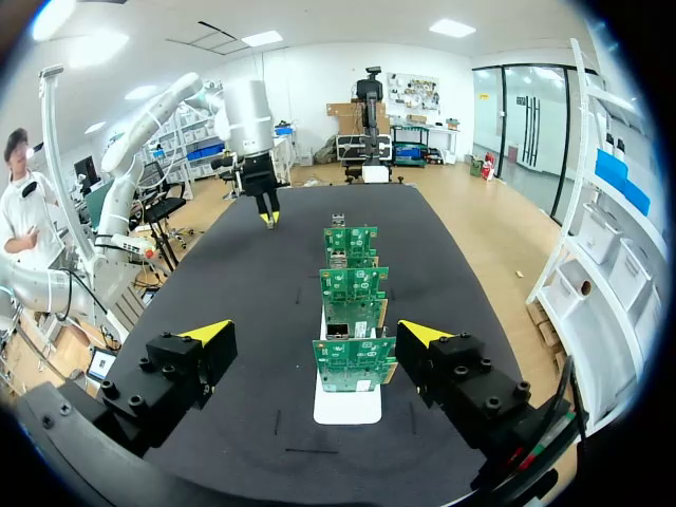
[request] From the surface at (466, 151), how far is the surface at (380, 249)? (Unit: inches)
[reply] It comes to 179.6 inches.
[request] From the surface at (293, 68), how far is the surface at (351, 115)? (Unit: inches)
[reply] It comes to 51.8 inches.
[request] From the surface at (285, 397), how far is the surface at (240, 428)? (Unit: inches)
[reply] It comes to 2.9 inches.
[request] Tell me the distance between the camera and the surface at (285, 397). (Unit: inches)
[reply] I'd say 9.0 inches.
